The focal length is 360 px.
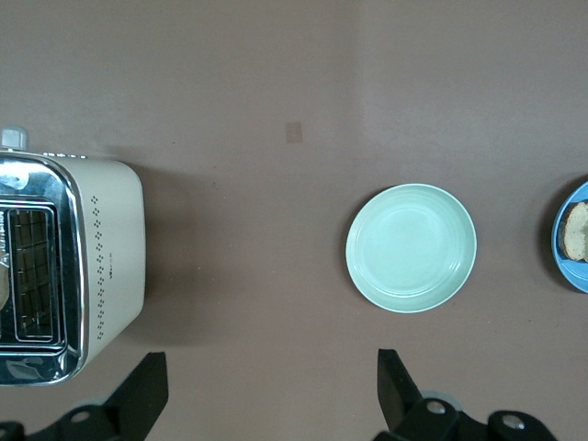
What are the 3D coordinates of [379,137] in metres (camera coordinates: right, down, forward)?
(0.123, -0.130, 0.529)

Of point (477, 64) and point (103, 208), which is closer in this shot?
point (103, 208)

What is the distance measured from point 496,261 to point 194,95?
529 millimetres

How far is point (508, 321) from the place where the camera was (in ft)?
1.896

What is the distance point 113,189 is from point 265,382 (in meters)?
0.379

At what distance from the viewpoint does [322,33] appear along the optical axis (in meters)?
0.505

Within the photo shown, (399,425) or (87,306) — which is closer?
(399,425)

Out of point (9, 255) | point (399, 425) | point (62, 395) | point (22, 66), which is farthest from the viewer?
point (62, 395)

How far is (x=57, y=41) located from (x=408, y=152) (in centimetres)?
52.7

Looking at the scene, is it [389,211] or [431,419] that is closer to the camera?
[431,419]

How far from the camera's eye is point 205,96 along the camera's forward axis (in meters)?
0.514

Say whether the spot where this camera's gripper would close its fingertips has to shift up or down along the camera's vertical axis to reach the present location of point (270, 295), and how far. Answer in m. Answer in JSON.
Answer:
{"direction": "down", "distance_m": 0.049}

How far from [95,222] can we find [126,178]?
0.108m

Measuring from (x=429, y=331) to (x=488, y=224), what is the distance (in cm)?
19.4

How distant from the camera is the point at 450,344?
581 mm

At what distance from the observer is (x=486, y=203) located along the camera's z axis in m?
0.549

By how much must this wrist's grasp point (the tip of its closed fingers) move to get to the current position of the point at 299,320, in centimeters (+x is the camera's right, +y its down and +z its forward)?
(1.5, 9.0, 40.3)

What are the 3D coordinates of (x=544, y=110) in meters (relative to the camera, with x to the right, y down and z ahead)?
(0.372, -0.171, 0.530)

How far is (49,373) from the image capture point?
14.92 inches

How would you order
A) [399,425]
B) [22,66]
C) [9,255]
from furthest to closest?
[22,66]
[9,255]
[399,425]

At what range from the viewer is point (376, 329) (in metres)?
0.573

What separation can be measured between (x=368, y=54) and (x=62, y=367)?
552 millimetres

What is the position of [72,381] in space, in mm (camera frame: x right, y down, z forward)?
(-365, 255, 573)

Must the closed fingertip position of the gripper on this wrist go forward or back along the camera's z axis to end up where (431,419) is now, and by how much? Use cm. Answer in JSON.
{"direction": "back", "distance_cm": 6.5}

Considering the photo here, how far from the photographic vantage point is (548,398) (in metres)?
0.600

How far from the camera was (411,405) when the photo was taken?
11.2 cm

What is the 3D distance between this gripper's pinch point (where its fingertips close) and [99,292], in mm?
314
